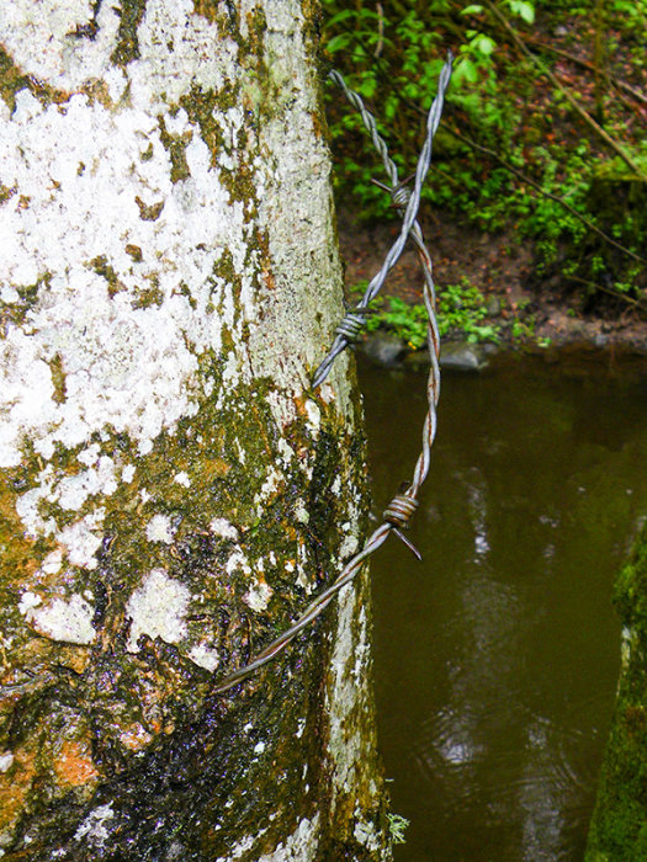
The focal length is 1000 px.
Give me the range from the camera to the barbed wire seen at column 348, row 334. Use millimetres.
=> I'd say 365 mm.
